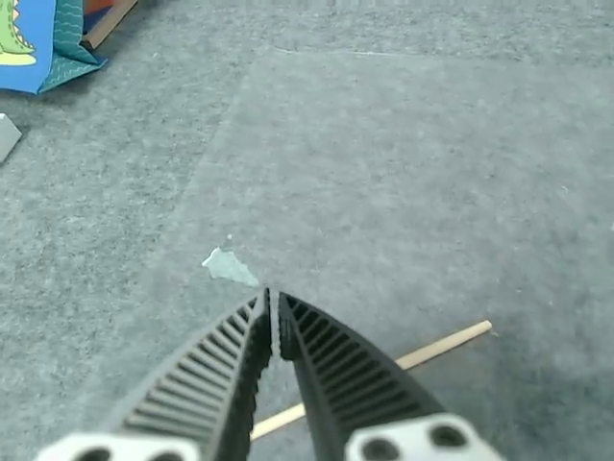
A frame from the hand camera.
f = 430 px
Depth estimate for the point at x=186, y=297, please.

9.4 inches

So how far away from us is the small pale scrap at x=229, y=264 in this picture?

9.8 inches

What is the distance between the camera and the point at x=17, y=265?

10.4 inches

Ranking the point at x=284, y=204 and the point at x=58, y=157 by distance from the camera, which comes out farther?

the point at x=58, y=157

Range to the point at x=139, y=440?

2.9 inches

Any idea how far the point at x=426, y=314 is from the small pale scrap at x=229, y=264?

4.4 inches

